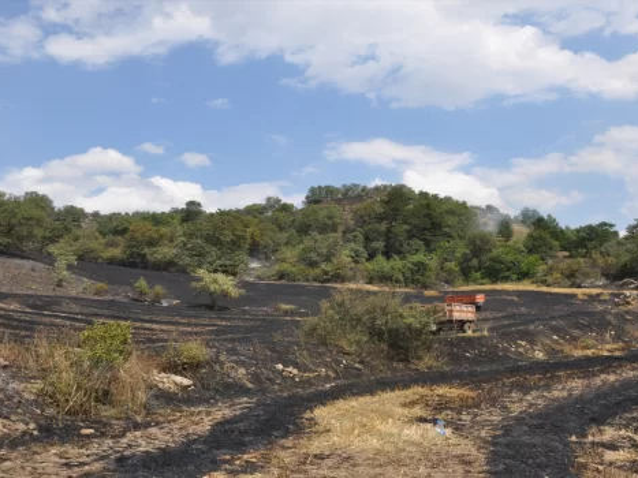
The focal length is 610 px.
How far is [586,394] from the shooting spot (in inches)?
580

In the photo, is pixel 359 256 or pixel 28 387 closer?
pixel 28 387

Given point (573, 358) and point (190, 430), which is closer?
point (190, 430)

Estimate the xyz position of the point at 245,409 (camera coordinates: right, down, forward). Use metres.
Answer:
(-1.47, 3.41, 12.27)

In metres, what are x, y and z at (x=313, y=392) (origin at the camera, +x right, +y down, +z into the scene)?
(-0.13, 3.66, 14.51)

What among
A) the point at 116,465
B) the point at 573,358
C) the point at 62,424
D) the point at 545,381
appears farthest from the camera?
the point at 573,358

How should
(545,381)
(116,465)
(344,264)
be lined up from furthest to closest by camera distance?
1. (344,264)
2. (545,381)
3. (116,465)

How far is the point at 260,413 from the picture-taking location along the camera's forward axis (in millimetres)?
11923

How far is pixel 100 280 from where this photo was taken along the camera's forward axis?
43585mm

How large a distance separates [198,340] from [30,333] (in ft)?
21.3

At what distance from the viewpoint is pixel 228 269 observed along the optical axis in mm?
47485

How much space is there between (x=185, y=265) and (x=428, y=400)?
48.2 meters

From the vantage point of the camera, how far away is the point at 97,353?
35.5 feet

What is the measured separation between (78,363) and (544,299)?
138 feet

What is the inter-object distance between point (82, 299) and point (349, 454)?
25.6 meters

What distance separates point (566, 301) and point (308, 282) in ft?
90.4

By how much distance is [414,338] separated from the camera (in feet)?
63.3

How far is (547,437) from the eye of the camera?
33.3ft

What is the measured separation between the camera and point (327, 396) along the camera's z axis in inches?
551

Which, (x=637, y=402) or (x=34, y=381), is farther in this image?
(x=637, y=402)

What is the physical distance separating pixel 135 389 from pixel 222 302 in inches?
1056

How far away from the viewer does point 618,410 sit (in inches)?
499

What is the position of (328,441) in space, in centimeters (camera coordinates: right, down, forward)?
(15, 322, 969)
